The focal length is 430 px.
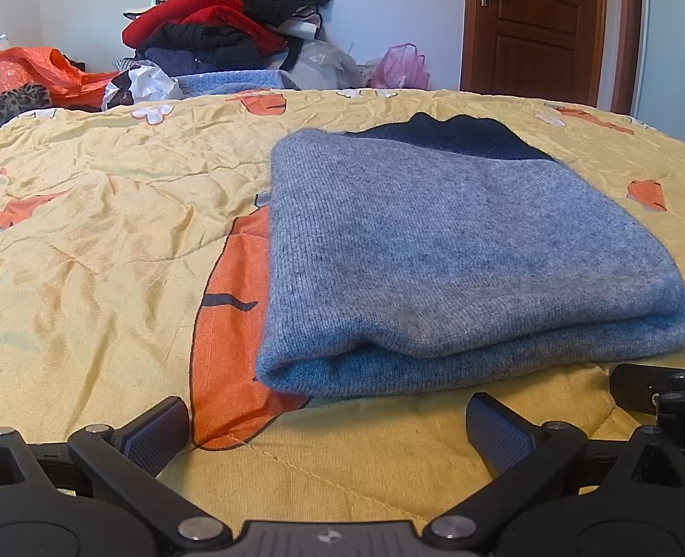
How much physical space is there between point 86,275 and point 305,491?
6.99 inches

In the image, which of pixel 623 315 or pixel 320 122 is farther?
pixel 320 122

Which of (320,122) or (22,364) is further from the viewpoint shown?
(320,122)

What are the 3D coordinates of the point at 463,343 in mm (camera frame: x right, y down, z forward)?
(43, 22, 146)

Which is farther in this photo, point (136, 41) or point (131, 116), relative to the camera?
point (136, 41)

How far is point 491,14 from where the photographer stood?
6.523ft

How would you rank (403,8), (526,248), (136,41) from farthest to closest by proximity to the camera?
(403,8)
(136,41)
(526,248)

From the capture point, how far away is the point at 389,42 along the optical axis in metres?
2.144

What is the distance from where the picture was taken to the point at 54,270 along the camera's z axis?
0.709 feet

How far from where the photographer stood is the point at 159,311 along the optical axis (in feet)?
0.626

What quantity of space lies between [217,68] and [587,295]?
5.579 feet

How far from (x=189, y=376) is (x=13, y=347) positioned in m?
0.098

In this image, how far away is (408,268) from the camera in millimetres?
181

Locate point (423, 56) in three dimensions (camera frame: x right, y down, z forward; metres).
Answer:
(0.421, -1.138, 1.979)

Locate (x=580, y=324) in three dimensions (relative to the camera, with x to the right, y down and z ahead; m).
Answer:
(0.098, 0.018, 0.157)

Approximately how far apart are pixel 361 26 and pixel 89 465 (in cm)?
248.7

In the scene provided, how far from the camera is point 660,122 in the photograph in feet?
3.495

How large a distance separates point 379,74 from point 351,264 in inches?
82.52

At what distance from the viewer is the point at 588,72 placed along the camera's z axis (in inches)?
83.10

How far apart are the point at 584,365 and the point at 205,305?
17.1cm

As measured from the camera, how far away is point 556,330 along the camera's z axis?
15.6 cm

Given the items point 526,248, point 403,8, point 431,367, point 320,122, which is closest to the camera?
point 431,367

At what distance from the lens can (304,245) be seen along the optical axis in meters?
0.166
